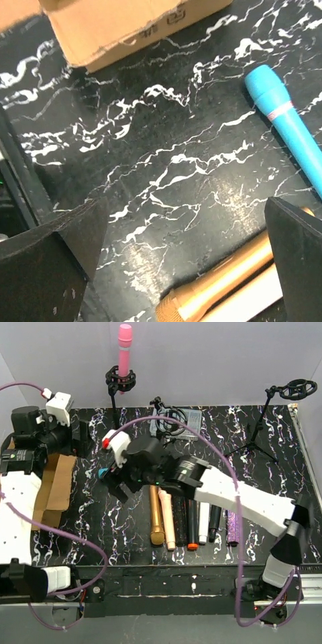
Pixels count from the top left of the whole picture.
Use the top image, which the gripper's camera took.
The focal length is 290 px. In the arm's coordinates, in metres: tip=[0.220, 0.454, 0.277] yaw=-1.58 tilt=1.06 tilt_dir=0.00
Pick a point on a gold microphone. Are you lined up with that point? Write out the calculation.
Gold microphone: pixel (221, 285)
Going straight down, the gripper lands at: (186, 211)
Gap right in the picture ≈ 0.043 m
Gap up in the picture ≈ -0.090 m
Picture right, in the arm's axes = (cos(yaw), sin(yaw)) = (cos(-1.58), sin(-1.58)) = (-0.009, -1.000)
Picture up, in the arm's axes = (-sin(yaw), cos(yaw)) = (1.000, -0.009)
Move = gap right × picture right + gap up × picture up = 0.043 × (-0.009, -1.000) + (-0.090) × (1.000, -0.009) = (-0.090, -0.042) m
New position = tip + move = (0.220, 0.454) + (-0.090, -0.042) = (0.130, 0.412) m
Length of the move = √((-0.090)² + (-0.042)²) = 0.099 m
Lined up (within 0.02 m)? 0.099 ≥ 0.02, so no
